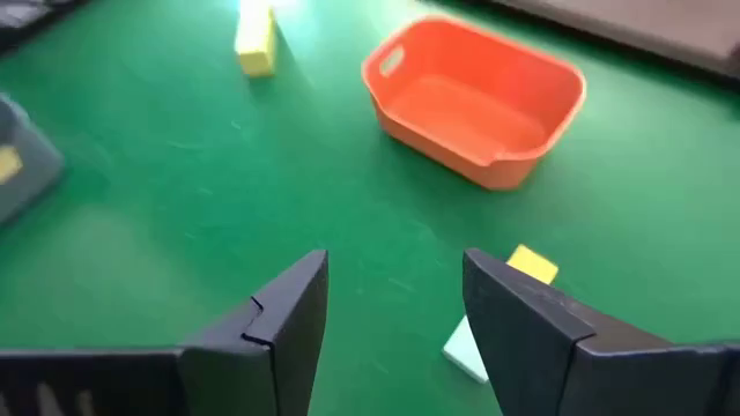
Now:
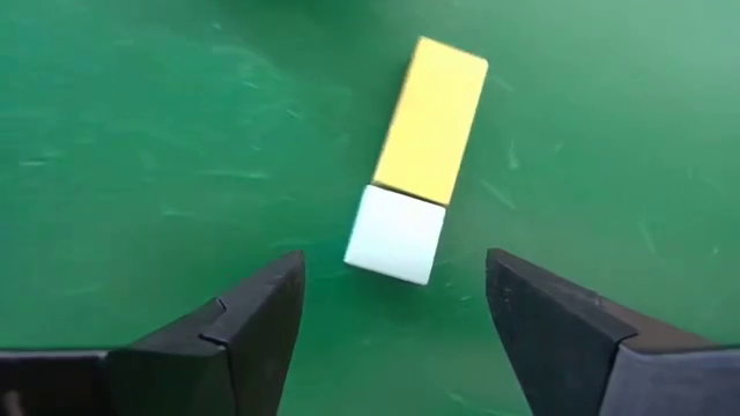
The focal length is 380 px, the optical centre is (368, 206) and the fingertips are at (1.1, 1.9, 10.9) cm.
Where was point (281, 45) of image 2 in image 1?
[444, 228]
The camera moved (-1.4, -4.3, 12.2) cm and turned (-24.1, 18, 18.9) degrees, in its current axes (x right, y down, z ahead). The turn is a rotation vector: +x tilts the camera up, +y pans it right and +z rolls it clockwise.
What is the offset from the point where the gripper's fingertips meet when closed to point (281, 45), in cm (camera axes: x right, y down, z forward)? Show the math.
In image 1: (444, 228)
Lens distortion: small
Without the rotation = (444, 228) rotated by (24.1, -18, -18.9) degrees = (300, 57)
Parallax in x = 300 − 281 = 19 px
Pixels from centre = 300 − 368 = -68 px
Depth = (focal length × move right − pixels from centre × move ahead) ÷ parallax = (380 × (-1.4) − (-68) × 12.2) ÷ 19 = (-532 − (-829.6)) ÷ 19 = 297.6 ÷ 19 = 15.7 cm
Right of the camera = (x − centre x) × depth ÷ focal length = (281 − 368) × 15.7 ÷ 380 = -3.6 cm
Down from the camera = (y − centre y) × depth ÷ focal length = (45 − 206) × 15.7 ÷ 380 = -6.7 cm
From the fingertips = (right, down, depth) − fingertips = (-3.6, -6.7, 15.7) − (1.1, 1.9, 10.9) = (-4.7, -8.6, 4.8) cm
If I closed now, would that point be between the fingertips? no
